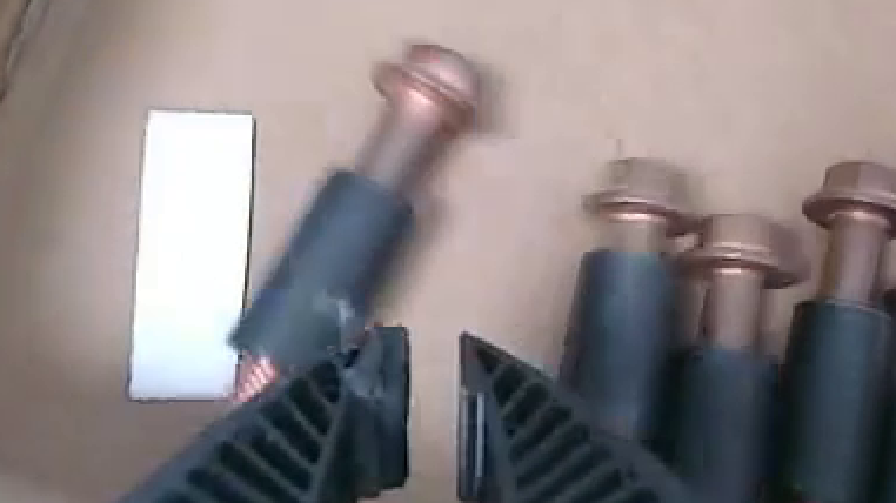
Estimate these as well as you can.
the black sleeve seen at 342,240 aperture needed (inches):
0.7
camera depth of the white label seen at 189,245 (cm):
18.4
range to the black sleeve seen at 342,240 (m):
0.178
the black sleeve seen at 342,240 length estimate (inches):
1.3
